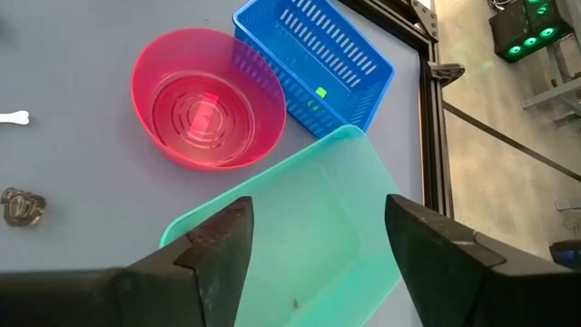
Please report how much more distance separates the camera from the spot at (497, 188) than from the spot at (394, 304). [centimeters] 168 cm.
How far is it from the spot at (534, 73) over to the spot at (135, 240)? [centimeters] 382 cm.
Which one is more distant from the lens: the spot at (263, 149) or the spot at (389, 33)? The spot at (389, 33).
